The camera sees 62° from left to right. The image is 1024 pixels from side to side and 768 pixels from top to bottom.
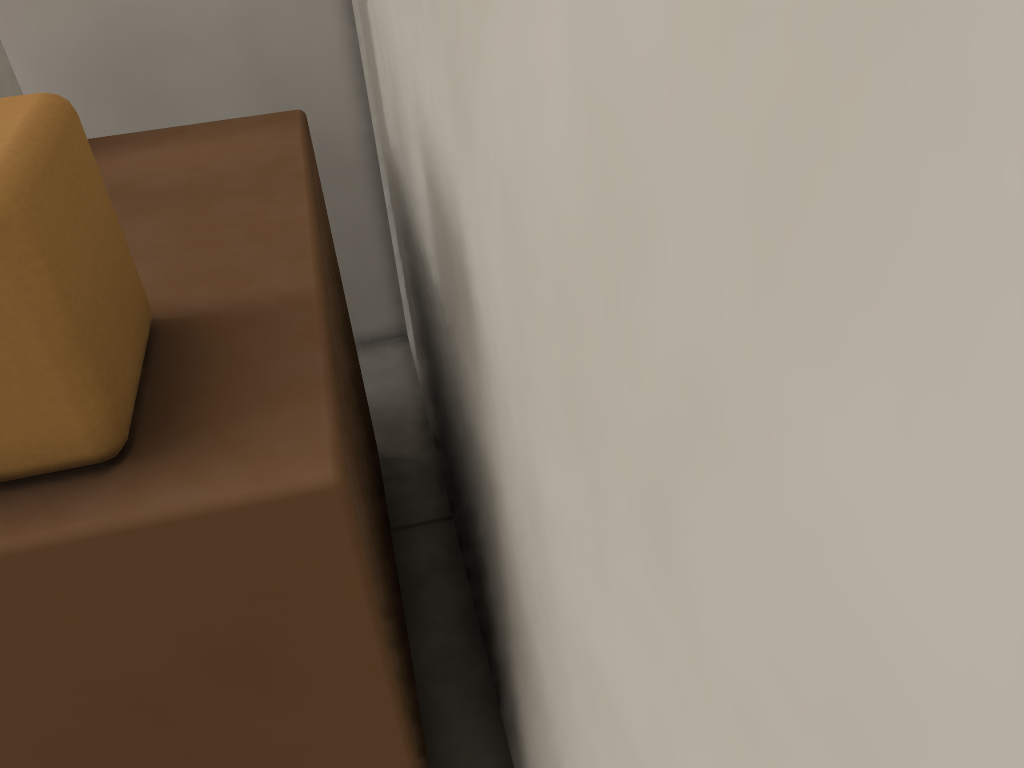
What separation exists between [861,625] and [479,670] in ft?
3.530

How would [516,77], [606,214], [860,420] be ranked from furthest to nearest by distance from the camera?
1. [516,77]
2. [606,214]
3. [860,420]

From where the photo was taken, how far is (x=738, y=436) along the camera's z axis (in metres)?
0.161

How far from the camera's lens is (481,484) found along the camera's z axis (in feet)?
2.394

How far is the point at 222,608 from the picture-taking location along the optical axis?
595 mm

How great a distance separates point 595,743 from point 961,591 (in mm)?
325

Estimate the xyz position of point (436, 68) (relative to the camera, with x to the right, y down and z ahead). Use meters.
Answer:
(-0.044, -0.185, 0.496)

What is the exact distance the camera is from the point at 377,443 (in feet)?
5.017

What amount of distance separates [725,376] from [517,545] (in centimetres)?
40.7

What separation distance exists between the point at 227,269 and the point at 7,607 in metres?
0.351

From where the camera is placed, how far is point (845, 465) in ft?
0.408

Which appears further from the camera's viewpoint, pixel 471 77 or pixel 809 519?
pixel 471 77

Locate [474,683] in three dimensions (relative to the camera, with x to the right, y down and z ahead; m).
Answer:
(-0.050, 0.398, 1.126)

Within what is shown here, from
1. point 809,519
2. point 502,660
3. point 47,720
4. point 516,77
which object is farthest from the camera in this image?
point 502,660

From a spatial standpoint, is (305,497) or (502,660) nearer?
(305,497)

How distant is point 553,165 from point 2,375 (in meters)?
0.408

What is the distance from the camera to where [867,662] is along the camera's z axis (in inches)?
5.08

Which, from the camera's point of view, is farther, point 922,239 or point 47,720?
point 47,720

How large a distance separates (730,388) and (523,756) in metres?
0.783

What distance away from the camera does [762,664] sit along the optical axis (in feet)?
0.562

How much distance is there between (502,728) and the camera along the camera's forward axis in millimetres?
1072

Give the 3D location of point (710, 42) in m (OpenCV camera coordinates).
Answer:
(0.033, -0.057, 0.141)

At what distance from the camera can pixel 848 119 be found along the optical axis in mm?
107
